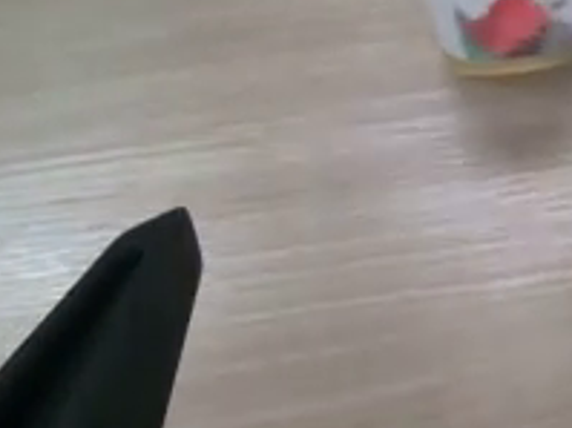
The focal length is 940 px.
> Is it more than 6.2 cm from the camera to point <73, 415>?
Yes.
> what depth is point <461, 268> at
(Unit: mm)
About 332 mm.
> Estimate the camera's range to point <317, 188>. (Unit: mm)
About 352 mm.
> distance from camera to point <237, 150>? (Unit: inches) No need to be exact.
About 14 in.
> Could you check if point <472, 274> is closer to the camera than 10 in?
No.
